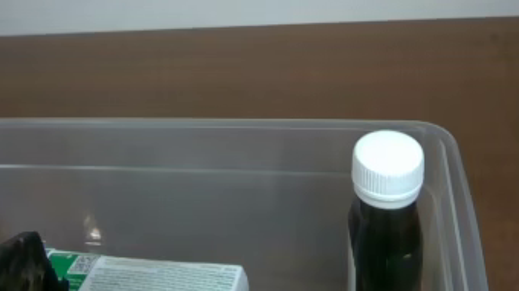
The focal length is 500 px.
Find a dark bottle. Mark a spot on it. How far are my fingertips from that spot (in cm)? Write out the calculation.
Where the fingertips would meet: at (284, 258), depth ~ 9.5 cm
Dark bottle: at (386, 165), depth ~ 20.5 cm
Ahead = object depth - fingertip depth = 20.5 - 9.5 = 11.0 cm
Right of the fingertips ~ 4.2 cm
Down from the fingertips ~ 0.2 cm
Total distance = sqrt(ahead**2 + right**2 + down**2) = sqrt(11.0**2 + 4.2**2 + 0.2**2) = 11.8 cm
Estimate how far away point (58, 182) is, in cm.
31.8
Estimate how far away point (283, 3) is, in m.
0.654
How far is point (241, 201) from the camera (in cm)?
30.0
